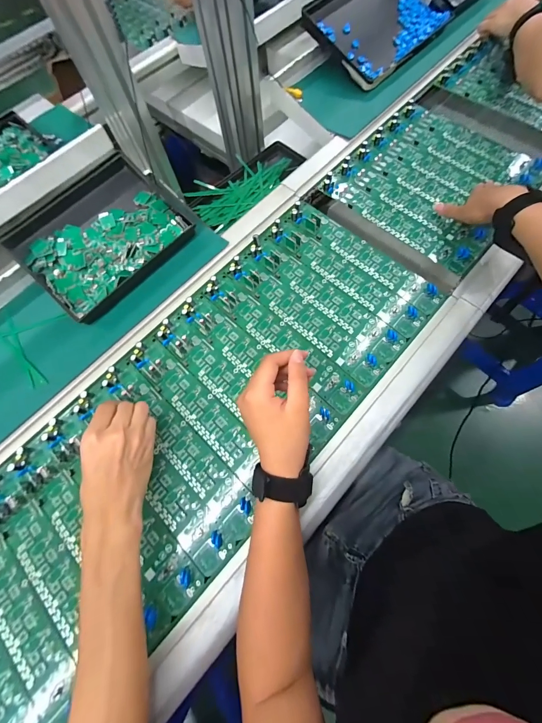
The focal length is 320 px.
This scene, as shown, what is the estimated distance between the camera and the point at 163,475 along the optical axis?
0.408 metres

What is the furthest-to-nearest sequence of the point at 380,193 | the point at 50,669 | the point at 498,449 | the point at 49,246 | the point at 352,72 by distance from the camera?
1. the point at 498,449
2. the point at 352,72
3. the point at 380,193
4. the point at 49,246
5. the point at 50,669

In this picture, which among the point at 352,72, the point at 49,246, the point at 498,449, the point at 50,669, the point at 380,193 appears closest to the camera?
the point at 50,669

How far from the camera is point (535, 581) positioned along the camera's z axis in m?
0.389

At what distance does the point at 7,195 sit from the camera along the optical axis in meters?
0.536

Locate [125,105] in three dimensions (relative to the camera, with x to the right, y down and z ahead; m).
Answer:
(-0.218, -0.384, 0.449)

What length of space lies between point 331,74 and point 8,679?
1.029m

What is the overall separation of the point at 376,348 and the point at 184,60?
0.826 m

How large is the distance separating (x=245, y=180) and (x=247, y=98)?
0.143m

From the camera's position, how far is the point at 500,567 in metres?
0.417

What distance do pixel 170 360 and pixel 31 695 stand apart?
37.1 cm

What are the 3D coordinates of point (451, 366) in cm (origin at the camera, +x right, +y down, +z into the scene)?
(60.4, 1.1, 106.6)

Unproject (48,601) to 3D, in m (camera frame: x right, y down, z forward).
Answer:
(-0.248, 0.265, 0.375)

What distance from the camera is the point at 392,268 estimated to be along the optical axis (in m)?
0.477

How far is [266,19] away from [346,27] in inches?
8.38

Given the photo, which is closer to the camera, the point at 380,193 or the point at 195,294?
the point at 195,294

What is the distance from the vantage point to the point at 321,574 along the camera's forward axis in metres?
0.472

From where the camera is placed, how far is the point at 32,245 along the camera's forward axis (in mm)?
460

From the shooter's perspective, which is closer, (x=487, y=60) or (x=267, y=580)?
(x=267, y=580)

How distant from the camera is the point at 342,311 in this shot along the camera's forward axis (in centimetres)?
46.1

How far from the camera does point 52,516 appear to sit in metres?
0.404

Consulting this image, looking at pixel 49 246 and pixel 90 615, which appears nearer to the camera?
pixel 90 615

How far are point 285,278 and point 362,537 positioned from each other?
0.400 m
